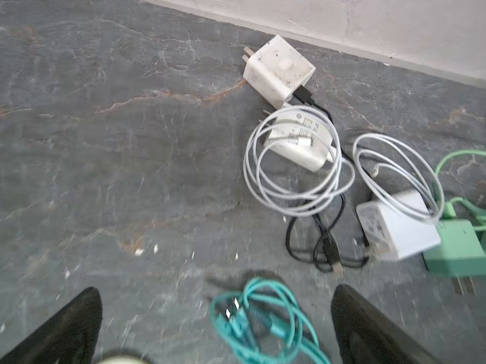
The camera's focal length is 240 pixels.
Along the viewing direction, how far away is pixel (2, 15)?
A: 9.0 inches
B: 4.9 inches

A

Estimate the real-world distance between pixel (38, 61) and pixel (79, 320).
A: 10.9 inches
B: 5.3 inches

A

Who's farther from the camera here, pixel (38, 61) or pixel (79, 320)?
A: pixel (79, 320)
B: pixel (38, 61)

B

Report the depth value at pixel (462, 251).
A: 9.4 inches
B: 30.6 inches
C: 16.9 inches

A

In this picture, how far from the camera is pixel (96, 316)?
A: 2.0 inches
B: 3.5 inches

B

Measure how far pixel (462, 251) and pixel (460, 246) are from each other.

0.2 inches.

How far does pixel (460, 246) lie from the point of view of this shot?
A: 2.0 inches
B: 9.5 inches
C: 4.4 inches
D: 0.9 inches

B

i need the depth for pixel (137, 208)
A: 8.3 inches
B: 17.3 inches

A

